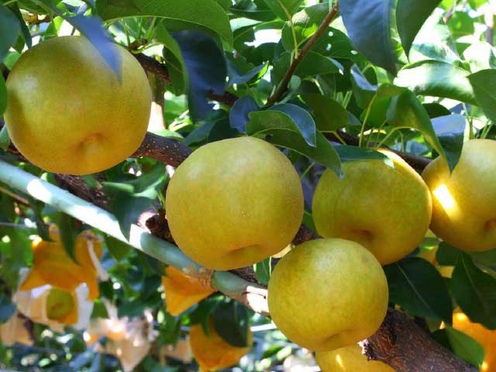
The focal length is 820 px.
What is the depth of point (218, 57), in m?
0.681
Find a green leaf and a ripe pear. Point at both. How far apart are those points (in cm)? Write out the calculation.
Green leaf: pixel (201, 70), depth ~ 67.8 cm
Ripe pear: pixel (77, 106), depth ~ 55.2 cm
Offset across the image ~ 8.7 cm
Depth offset = 67.8 - 55.2 = 12.6 cm
Total distance = sqrt(offset across the image**2 + depth offset**2) = sqrt(8.7**2 + 12.6**2) = 15.3 cm
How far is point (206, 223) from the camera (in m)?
0.567
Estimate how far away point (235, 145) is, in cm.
58.4
